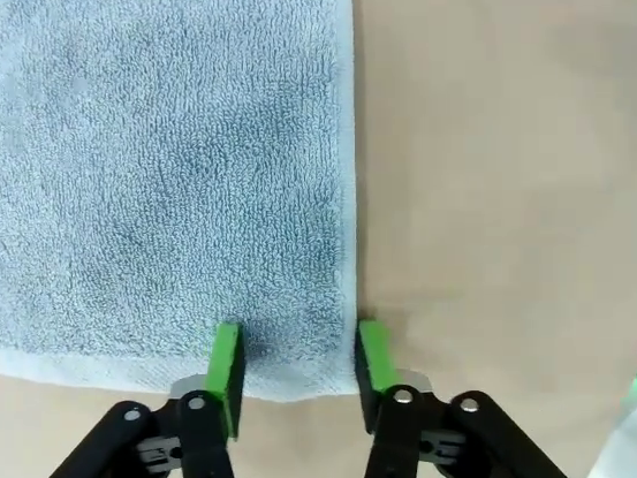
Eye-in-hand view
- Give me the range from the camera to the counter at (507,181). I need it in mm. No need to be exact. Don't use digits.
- One hundred thirty-five millimetres
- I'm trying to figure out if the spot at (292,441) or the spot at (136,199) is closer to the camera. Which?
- The spot at (136,199)
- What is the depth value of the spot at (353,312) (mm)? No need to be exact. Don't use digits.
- One hundred fifty-two millimetres
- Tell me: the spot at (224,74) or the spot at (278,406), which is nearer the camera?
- The spot at (224,74)
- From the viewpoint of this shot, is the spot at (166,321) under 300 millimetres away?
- Yes
